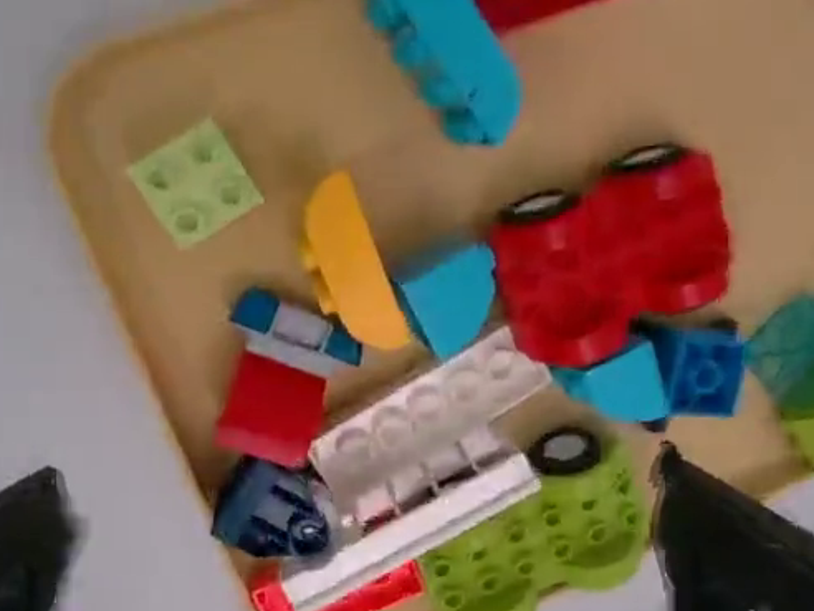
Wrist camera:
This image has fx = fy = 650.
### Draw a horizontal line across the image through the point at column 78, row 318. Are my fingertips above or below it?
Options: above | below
below

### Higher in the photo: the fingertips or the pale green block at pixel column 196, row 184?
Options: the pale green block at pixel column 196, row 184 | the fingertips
the pale green block at pixel column 196, row 184

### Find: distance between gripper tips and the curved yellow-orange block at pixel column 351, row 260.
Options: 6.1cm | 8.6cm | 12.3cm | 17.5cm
12.3cm

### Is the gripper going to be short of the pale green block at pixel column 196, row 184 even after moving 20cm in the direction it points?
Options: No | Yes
No

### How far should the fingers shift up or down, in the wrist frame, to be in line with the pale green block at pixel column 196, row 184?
up: 0.3cm

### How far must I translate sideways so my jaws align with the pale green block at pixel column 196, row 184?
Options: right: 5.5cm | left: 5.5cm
left: 5.5cm

